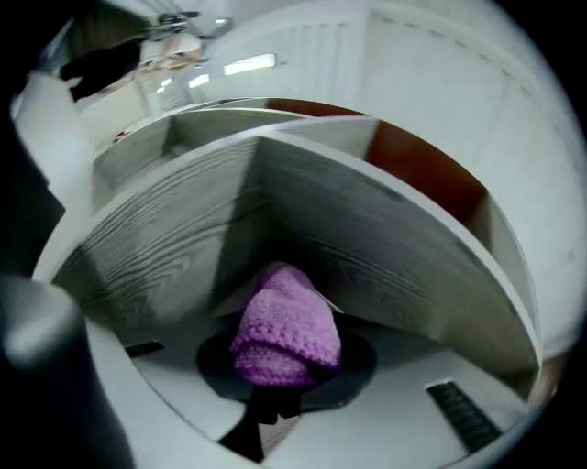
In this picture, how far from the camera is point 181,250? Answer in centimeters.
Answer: 7.5 centimeters
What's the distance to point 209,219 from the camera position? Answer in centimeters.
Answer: 8.1 centimeters
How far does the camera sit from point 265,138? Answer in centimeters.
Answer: 6.5 centimeters
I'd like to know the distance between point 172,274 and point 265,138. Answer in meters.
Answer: 0.094 meters
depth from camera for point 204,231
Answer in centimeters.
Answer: 8.2 centimeters
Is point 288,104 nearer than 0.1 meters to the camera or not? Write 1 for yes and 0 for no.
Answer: 0
